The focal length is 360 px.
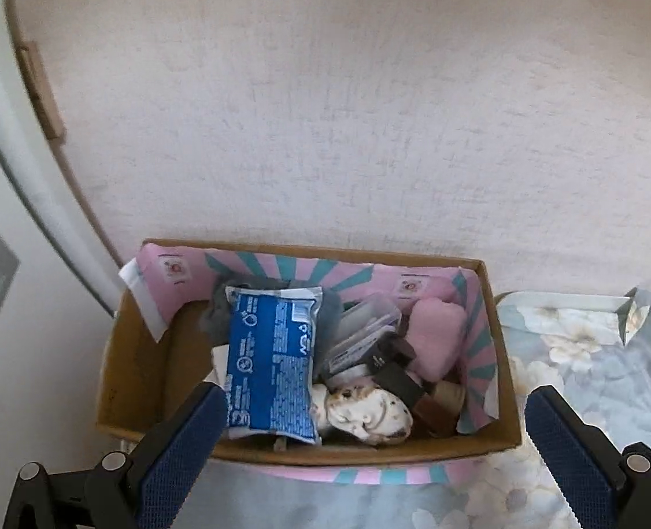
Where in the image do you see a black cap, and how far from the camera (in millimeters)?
(406, 388), 287 millimeters

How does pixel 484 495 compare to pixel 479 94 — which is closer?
pixel 479 94

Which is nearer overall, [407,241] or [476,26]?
[476,26]

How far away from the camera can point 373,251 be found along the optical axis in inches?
11.54

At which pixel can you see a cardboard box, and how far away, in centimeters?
[314,455], 21.1 centimeters

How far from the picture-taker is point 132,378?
26.6 centimetres

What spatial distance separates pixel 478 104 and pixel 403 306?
0.656ft

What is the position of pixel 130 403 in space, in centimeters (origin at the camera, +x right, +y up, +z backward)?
(-17.3, -11.1, -25.7)

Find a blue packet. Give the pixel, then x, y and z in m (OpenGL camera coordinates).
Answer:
(272, 363), at (-0.039, -0.068, -0.241)

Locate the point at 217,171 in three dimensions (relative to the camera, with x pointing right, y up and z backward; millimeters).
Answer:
(-82, 71, -253)

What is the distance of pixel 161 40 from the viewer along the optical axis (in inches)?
6.25

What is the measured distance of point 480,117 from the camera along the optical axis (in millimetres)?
186

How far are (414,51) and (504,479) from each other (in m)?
0.378

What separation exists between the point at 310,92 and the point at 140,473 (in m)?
0.202

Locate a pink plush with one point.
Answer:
(437, 336)

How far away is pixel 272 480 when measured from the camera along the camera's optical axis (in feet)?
0.936

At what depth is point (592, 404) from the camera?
0.316 metres

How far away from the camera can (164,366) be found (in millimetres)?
322

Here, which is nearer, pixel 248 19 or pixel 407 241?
pixel 248 19

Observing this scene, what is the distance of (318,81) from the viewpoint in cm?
18.9

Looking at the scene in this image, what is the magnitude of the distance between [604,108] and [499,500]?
35.8 cm
